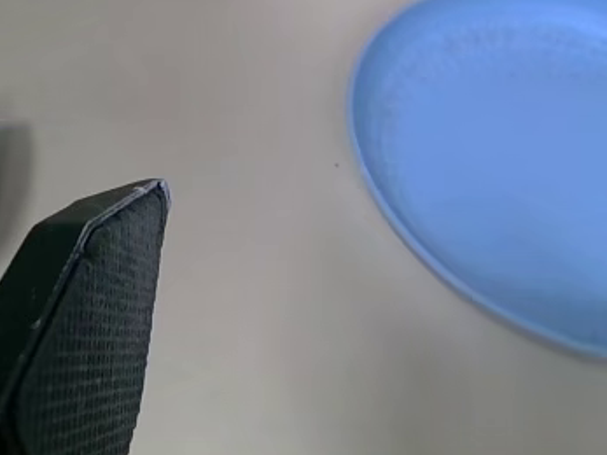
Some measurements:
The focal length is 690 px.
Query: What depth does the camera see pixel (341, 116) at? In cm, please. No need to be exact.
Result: 28 cm
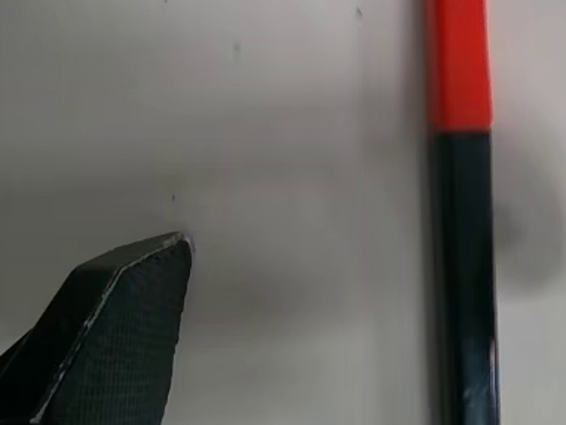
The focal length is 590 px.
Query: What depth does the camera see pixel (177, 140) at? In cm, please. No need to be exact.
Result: 11 cm
